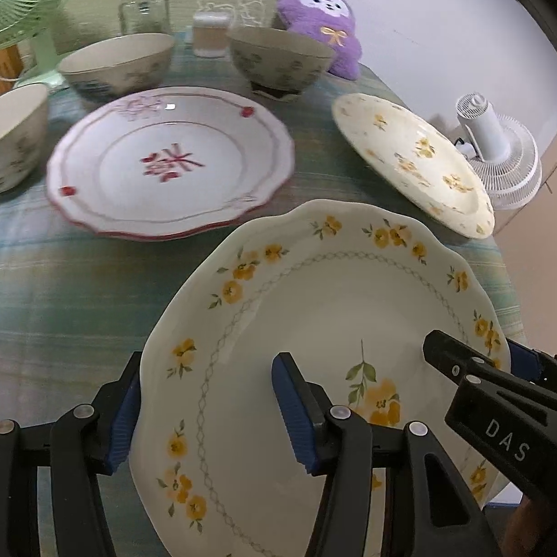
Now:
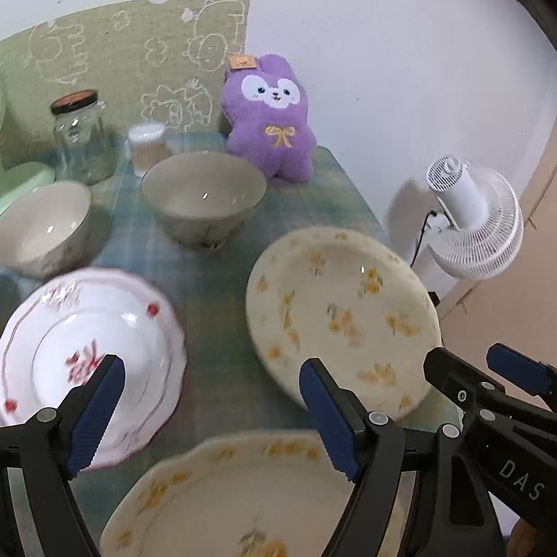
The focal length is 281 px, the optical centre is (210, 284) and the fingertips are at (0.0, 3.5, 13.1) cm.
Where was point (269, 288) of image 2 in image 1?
[351, 116]
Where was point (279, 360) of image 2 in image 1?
[375, 158]
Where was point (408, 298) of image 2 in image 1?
[458, 166]
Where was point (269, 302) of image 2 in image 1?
[355, 124]
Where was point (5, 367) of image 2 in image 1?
[66, 160]
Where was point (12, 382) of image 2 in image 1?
[73, 175]
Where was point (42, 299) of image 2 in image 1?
[117, 109]
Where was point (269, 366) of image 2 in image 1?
[368, 159]
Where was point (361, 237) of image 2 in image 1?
[413, 114]
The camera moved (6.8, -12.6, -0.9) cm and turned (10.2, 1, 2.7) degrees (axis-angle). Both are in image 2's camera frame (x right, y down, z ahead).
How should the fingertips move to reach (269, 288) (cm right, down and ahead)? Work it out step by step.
Same point in image 1: (351, 116)
Lens distortion: too large to triangulate
Depth ≈ 23.6 cm
Right of the camera = (x - centre x) * depth / focal length = (269 - 210) * 23.6 / 281 = 5.0 cm
Down from the camera = (y - centre y) * depth / focal length = (288 - 284) * 23.6 / 281 = 0.3 cm
Offset = (right, down, depth) - fingertips = (5.0, 0.3, 23.6) - (0.0, 3.5, 13.1) = (5.0, -3.2, 10.5) cm
If I closed now, would that point be between the fingertips? no
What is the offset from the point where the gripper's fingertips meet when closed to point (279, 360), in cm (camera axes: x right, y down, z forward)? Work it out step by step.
Same point in image 1: (375, 158)
Lens distortion: too large to triangulate
Depth ≈ 19.7 cm
Right of the camera ≈ 5.1 cm
Down from the camera ≈ 5.6 cm
Offset = (right, down, depth) - fingertips = (5.1, 5.6, 19.7) - (0.0, 3.5, 13.1) = (5.1, 2.1, 6.6) cm
If I closed now, would that point be between the fingertips? no
